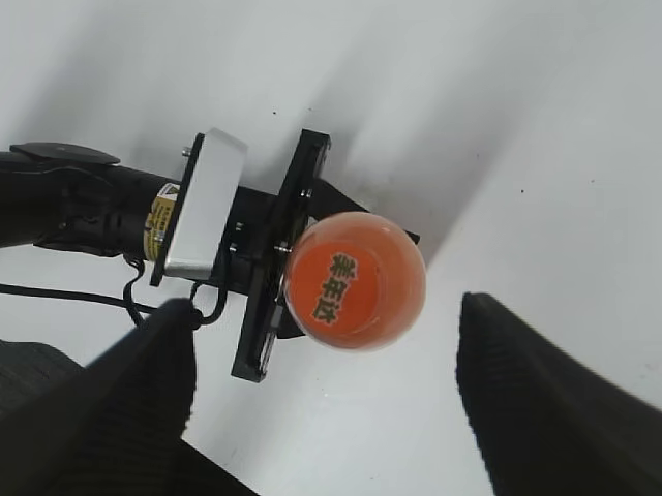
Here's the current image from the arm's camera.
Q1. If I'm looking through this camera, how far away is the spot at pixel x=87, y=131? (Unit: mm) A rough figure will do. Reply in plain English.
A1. From the viewpoint of this photo, the spot at pixel x=87, y=131 is 430mm away.

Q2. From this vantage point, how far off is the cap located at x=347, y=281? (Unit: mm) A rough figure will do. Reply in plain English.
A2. Judging by eye, the cap located at x=347, y=281 is 153mm from the camera.

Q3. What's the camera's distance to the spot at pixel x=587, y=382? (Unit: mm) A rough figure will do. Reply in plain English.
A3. The spot at pixel x=587, y=382 lies at roughly 81mm from the camera.

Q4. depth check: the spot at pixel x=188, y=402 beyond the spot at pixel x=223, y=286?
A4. No

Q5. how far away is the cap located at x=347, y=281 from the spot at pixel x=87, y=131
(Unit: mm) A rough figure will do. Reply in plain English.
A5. The segment joining the spot at pixel x=87, y=131 and the cap located at x=347, y=281 has a length of 362mm.

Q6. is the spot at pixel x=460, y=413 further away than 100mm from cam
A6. Yes

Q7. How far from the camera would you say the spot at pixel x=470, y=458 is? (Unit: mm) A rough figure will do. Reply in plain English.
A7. The distance from the camera to the spot at pixel x=470, y=458 comes out to 367mm.

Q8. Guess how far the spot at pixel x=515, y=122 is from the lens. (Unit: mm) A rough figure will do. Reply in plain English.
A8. The spot at pixel x=515, y=122 is at a depth of 369mm.

